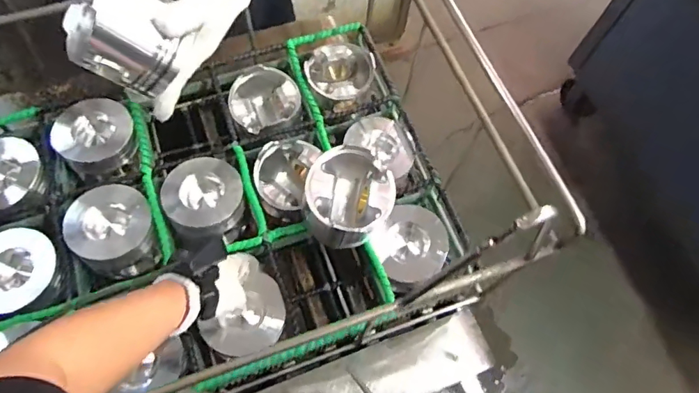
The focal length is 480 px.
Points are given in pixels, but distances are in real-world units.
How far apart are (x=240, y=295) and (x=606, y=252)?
1.215 meters

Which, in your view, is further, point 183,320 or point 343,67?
point 343,67

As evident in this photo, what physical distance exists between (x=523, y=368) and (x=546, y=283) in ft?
0.846

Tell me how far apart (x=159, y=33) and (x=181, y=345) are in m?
0.374

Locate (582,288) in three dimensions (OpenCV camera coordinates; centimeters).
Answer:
(68.0, 26.9, 138.6)

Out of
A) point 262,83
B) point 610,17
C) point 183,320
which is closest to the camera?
point 183,320

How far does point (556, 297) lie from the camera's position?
1.405m

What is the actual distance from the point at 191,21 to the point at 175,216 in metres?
0.345

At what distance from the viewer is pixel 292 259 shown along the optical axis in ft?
2.426

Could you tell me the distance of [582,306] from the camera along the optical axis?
1392 millimetres

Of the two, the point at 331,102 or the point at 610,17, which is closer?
the point at 331,102

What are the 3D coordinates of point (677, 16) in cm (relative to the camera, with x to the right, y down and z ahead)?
(83.4, -45.7, 120.7)

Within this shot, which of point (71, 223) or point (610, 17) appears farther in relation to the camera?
point (610, 17)

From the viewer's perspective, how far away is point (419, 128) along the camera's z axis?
186.3 centimetres

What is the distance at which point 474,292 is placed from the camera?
2.415 ft

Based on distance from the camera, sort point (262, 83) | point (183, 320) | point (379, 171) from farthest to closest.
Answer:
point (262, 83), point (379, 171), point (183, 320)

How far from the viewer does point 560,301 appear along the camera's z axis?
140.3cm

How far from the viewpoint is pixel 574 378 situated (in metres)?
1.313

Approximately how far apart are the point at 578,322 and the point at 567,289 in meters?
0.095

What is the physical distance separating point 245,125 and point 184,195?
0.466ft

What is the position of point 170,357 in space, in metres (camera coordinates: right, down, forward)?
(-0.224, 0.201, 0.594)

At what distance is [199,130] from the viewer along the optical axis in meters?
0.824

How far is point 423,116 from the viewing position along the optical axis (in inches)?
72.06
